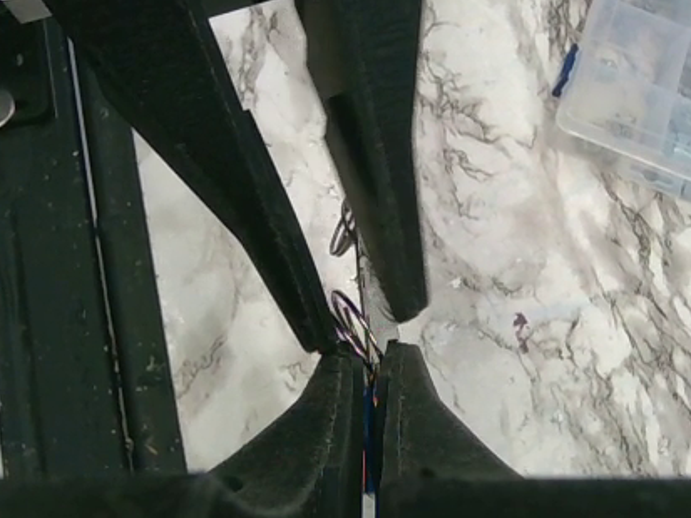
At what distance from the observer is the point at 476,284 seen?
1.321ft

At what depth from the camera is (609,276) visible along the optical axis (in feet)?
1.333

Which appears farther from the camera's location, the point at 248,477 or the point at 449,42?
the point at 449,42

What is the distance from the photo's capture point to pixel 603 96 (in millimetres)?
400

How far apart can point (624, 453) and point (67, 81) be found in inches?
16.35

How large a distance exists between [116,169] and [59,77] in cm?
7.1

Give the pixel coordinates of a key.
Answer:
(365, 426)

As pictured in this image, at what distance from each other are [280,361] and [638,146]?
10.05 inches

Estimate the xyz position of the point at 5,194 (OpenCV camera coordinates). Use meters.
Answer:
(-0.202, -0.038, 0.410)

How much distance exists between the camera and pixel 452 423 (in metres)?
0.092

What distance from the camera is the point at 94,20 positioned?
0.094 m

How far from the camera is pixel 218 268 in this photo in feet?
1.320

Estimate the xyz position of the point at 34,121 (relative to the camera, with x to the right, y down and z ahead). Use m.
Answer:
(-0.190, -0.085, 0.421)

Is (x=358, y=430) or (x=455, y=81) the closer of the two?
(x=358, y=430)

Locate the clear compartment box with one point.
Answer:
(685,42)

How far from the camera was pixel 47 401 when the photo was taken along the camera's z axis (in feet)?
1.241

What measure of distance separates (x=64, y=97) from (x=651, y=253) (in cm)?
38.8

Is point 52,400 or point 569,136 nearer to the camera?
point 52,400

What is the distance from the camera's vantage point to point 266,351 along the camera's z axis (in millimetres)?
389
